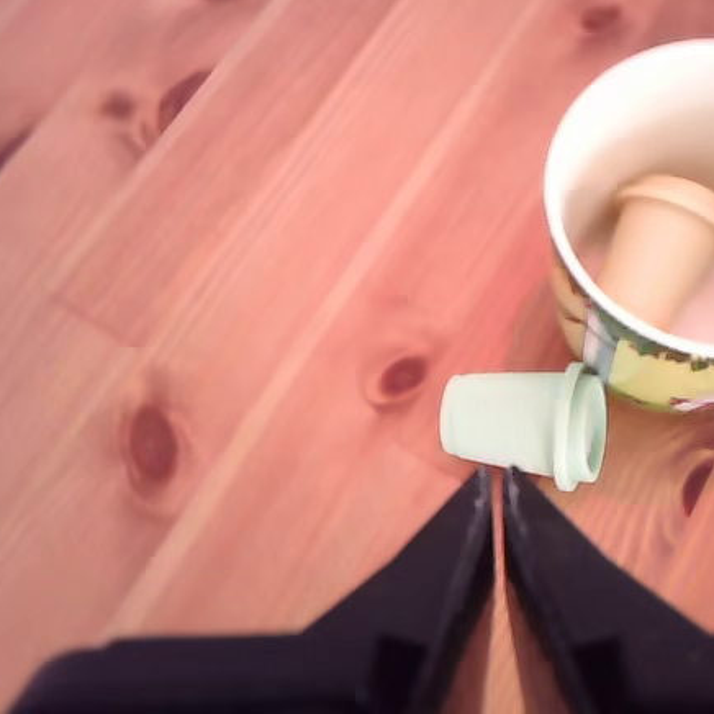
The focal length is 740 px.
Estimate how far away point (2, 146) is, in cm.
28.7
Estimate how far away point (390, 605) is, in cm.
8.3
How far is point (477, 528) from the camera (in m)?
0.10
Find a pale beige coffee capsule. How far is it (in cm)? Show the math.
Position in the image: (673, 223)
Opposite edges: (619, 214), (703, 274)
Size in the image = sqrt((703 - 619)^2 + (274 - 214)^2) = 103 px
Physical size: about 3.0 cm
Distance = focal length * physical size / size in the image = 740 * 3.0 / 103 = 21.6 cm
